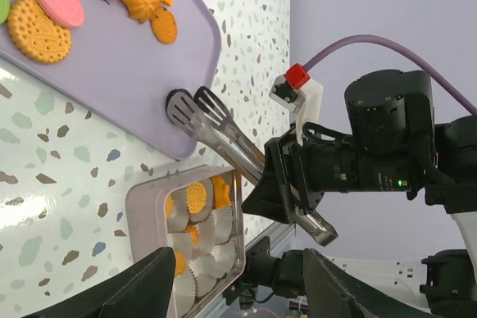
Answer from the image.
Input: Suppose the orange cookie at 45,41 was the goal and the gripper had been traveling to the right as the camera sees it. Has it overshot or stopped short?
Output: overshot
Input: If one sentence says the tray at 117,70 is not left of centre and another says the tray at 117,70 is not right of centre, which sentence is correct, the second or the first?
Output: the second
